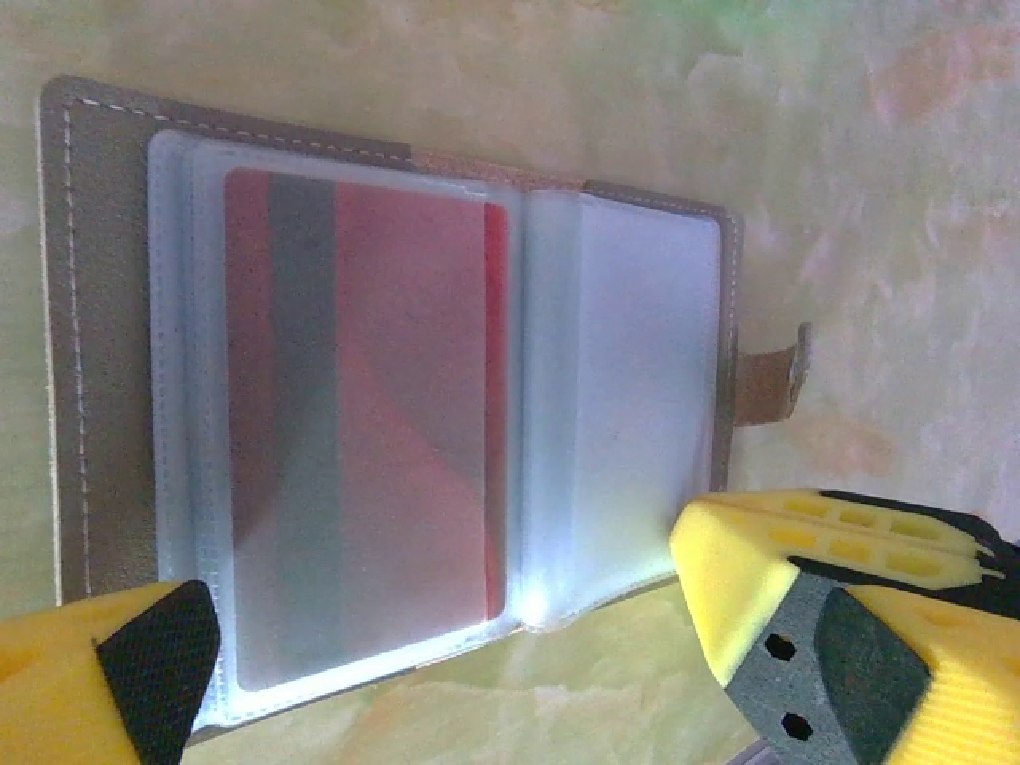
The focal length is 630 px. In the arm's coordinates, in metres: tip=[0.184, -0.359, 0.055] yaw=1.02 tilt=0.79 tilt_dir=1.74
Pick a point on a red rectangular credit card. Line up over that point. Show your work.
Red rectangular credit card: pixel (384, 400)
Where the gripper would land: (420, 533)
Gap right in the image: about -0.008 m
Gap up in the image: about 0.026 m
Image right, in the arm's axes = (cos(yaw), sin(yaw)) = (cos(1.02), sin(1.02)) = (0.523, 0.852)
Image up, in the arm's axes = (-sin(yaw), cos(yaw)) = (-0.852, 0.523)
Move = gap right * image right + gap up * image up = -0.008 * (0.523, 0.852) + 0.026 * (-0.852, 0.523) = (-0.026, 0.007) m
Goal = tip + move = (0.184, -0.359) + (-0.026, 0.007) = (0.158, -0.352) m
Distance to move = sqrt((-0.026)^2 + 0.007^2) = 0.027 m
Lined up before moving (within 0.02 m)? 0.027 >= 0.02, so no
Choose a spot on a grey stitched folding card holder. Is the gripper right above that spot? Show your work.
Grey stitched folding card holder: pixel (96, 319)
Where the gripper would land: (420, 533)
Gap right in the image: about -0.052 m
Gap up in the image: about 0.039 m
Image right, in the arm's axes = (cos(yaw), sin(yaw)) = (cos(1.02), sin(1.02)) = (0.523, 0.852)
Image up, in the arm's axes = (-sin(yaw), cos(yaw)) = (-0.852, 0.523)
Move = gap right * image right + gap up * image up = -0.052 * (0.523, 0.852) + 0.039 * (-0.852, 0.523) = (-0.060, -0.024) m
Goal = tip + move = (0.184, -0.359) + (-0.060, -0.024) = (0.124, -0.383) m
Distance to move = sqrt((-0.060)^2 + (-0.024)^2) = 0.065 m
Lined up (within 0.02 m)? 0.065 >= 0.02, so no
